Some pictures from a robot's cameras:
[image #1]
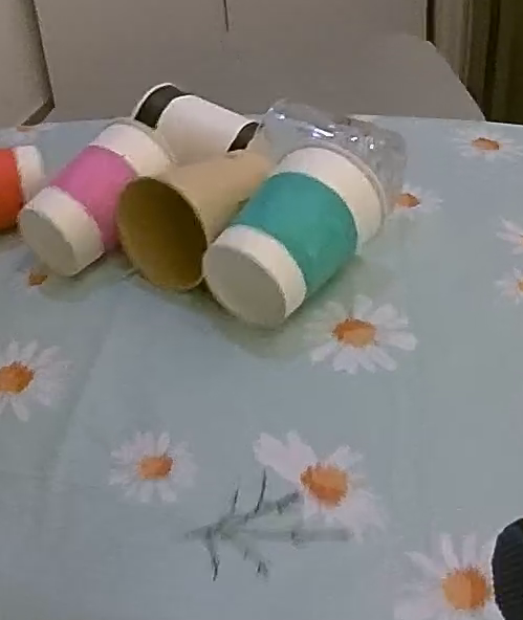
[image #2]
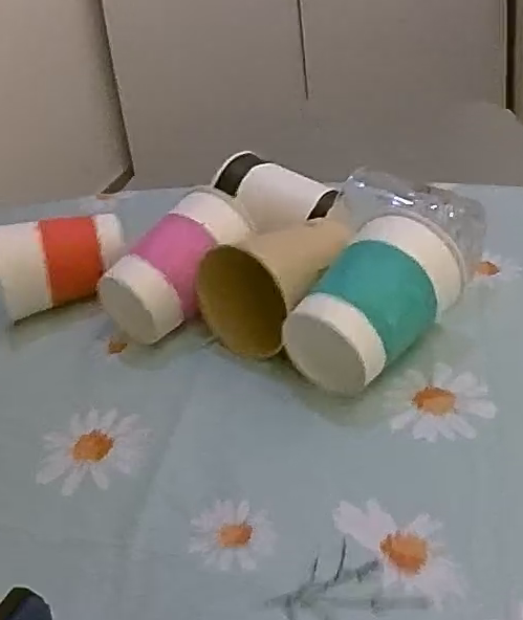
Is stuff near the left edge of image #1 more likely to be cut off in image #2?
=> no
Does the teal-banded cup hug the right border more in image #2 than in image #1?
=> yes
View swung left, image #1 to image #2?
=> yes
